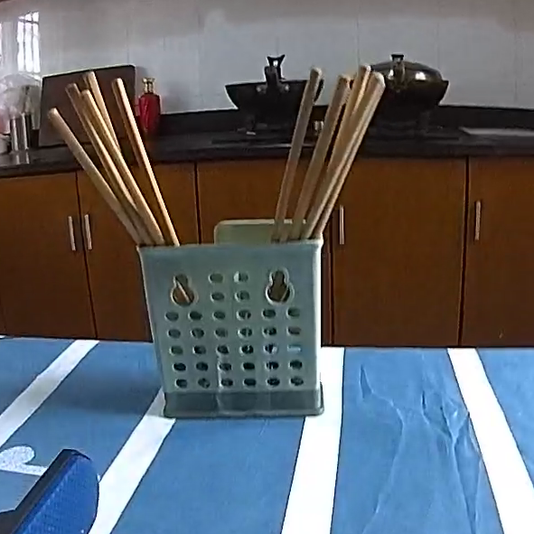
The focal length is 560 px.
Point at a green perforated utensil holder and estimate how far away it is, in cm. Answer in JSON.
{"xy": [233, 309], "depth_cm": 40.0}
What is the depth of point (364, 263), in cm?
157.3
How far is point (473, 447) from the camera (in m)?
0.39
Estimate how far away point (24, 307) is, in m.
1.66
